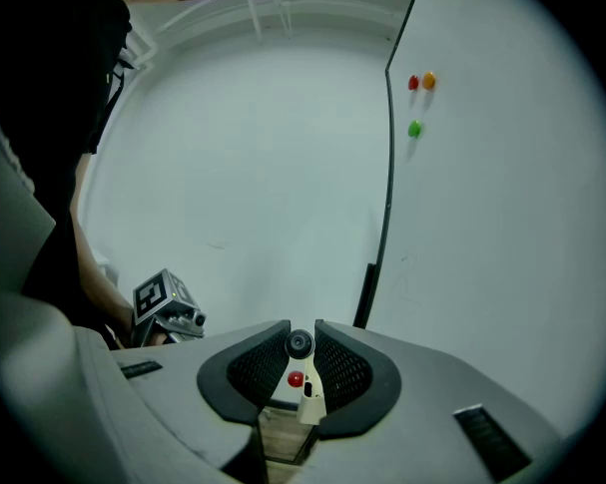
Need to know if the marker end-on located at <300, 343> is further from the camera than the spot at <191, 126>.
No
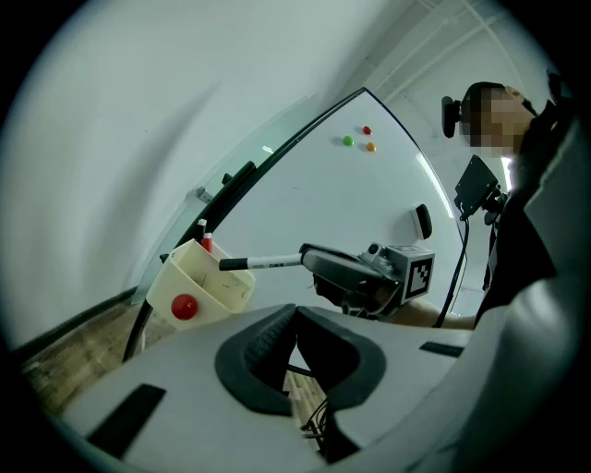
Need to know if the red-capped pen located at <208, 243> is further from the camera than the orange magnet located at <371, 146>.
No
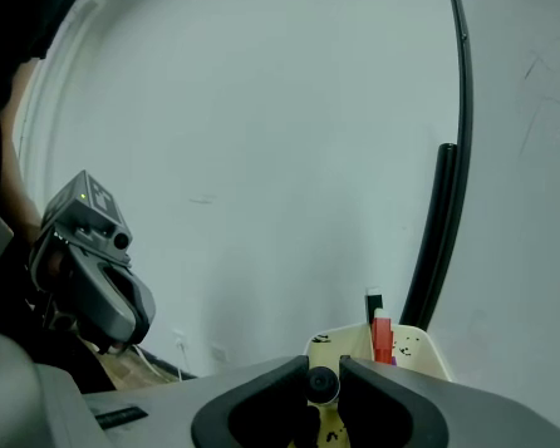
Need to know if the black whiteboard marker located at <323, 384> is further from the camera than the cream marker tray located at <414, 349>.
No
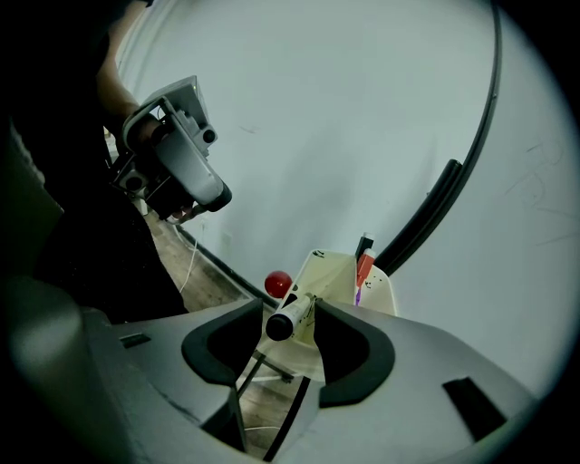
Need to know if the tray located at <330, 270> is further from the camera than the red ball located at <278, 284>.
Yes
